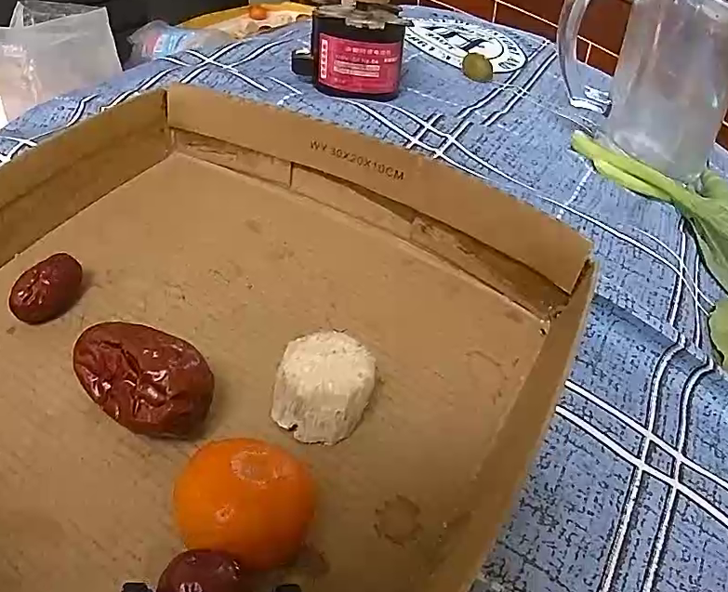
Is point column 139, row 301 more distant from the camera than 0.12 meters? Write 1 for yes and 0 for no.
1
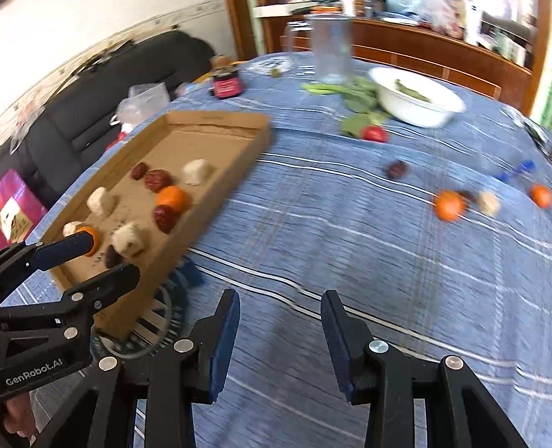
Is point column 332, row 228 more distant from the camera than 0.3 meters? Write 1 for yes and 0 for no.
0
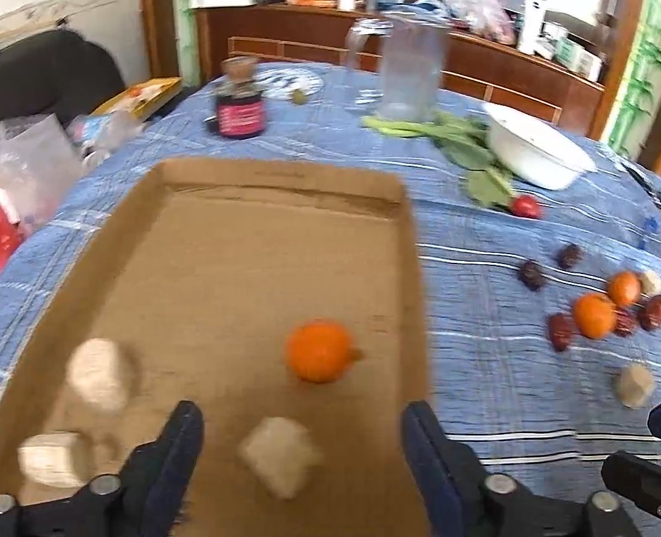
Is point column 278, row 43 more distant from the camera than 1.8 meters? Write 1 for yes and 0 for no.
0
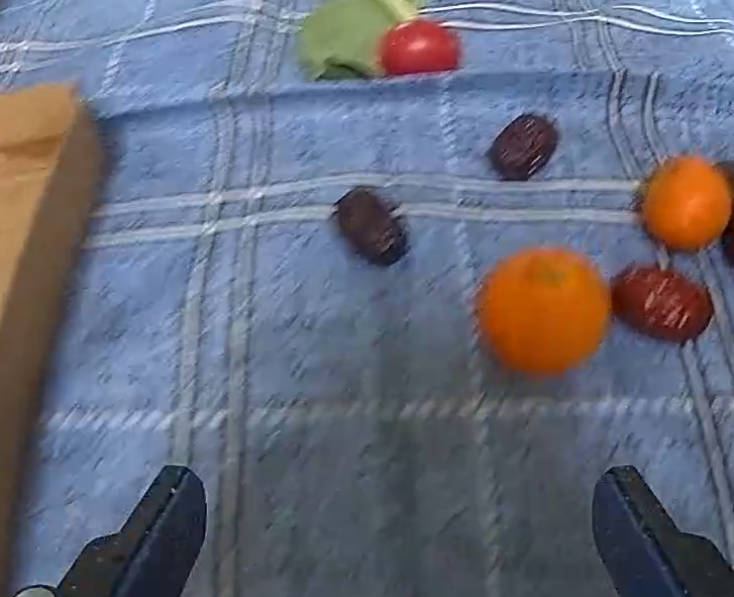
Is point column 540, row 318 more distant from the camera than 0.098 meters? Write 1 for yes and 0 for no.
1
